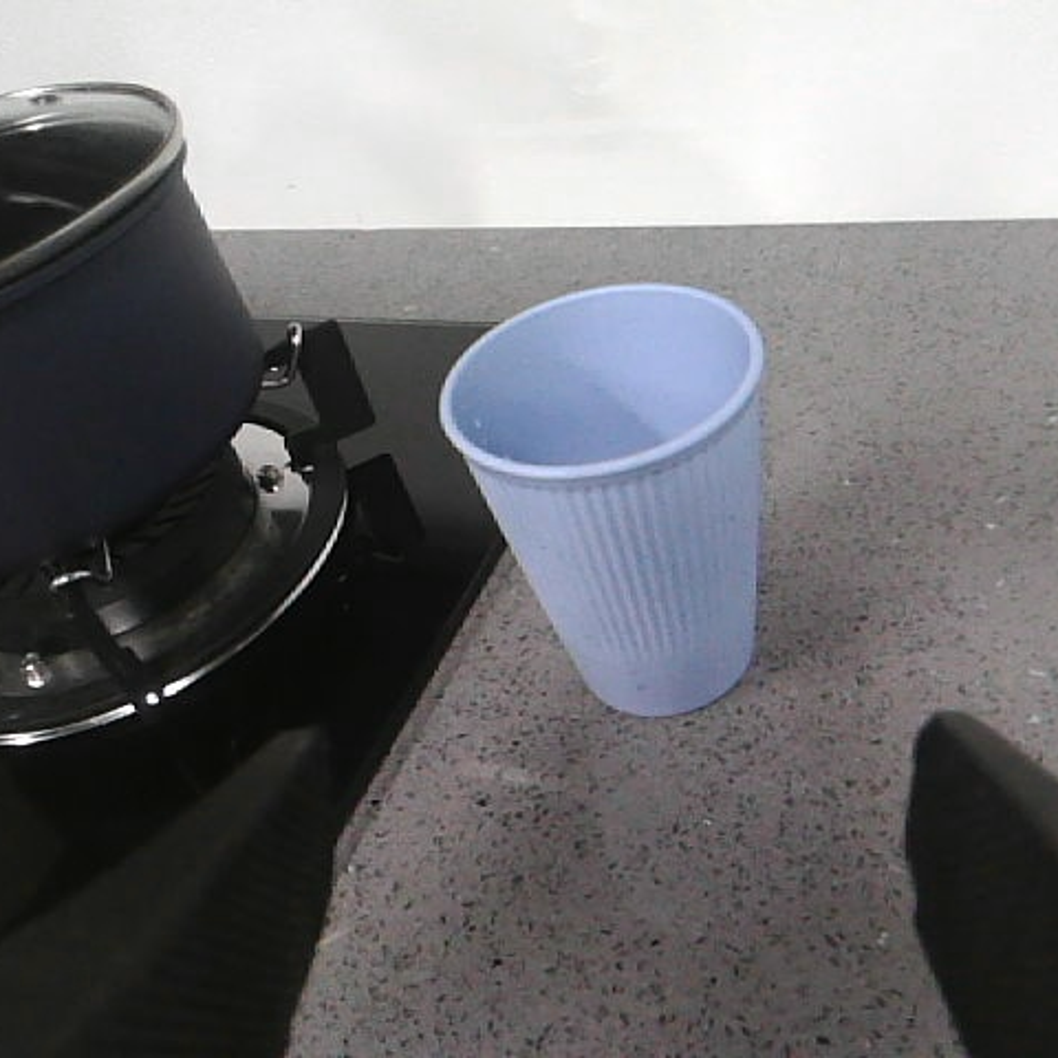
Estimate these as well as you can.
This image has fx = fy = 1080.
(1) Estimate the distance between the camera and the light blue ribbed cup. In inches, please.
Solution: 9.6 inches
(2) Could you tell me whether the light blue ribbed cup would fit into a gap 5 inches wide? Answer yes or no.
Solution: Yes
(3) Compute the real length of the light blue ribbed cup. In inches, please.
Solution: 4.7 inches
